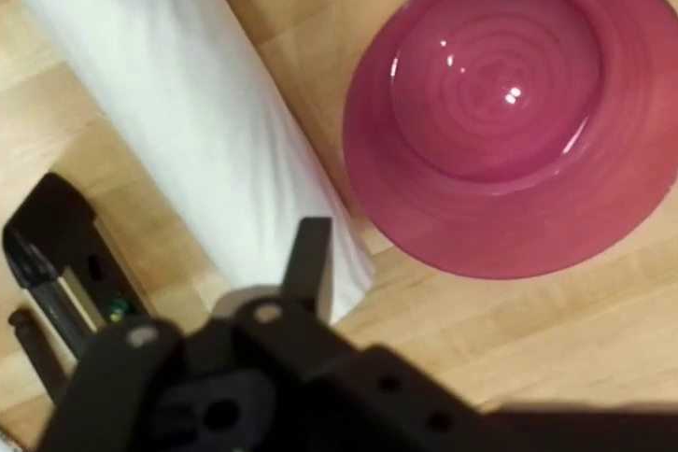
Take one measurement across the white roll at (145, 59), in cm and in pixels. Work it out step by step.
Physical size ~ 5.2 cm
Opposite edges: (93, 97), (226, 1)
Apparent size = sqrt((226 - 93)**2 + (97 - 1)**2) = 164 px
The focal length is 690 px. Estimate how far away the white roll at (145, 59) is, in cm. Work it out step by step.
Depth = focal length * physical size / apparent size = 690 * 5.2 / 164 = 21.9 cm
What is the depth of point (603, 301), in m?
0.322
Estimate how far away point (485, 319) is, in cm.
32.4
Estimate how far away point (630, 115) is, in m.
0.259
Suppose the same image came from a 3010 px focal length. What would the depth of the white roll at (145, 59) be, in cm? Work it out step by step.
Depth = focal length * physical size / apparent size = 3010 * 5.2 / 164 = 95.4 cm
